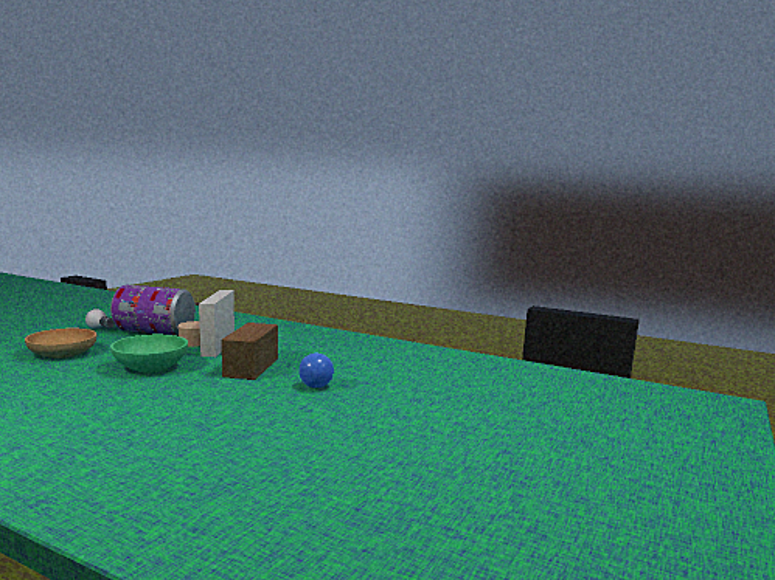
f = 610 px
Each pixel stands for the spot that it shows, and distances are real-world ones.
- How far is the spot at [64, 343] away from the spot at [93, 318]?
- 98 mm
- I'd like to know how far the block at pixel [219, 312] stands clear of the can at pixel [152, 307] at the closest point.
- 57 mm
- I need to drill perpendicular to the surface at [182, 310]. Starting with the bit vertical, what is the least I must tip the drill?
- 89 degrees
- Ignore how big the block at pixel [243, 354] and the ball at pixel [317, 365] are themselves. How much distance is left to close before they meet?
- 60 mm
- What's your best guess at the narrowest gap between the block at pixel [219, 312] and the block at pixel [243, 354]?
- 44 mm
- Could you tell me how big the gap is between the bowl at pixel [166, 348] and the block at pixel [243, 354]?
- 56 mm
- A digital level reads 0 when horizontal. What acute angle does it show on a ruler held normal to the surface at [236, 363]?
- 0 degrees
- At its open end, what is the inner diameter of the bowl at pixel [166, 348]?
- 90 mm
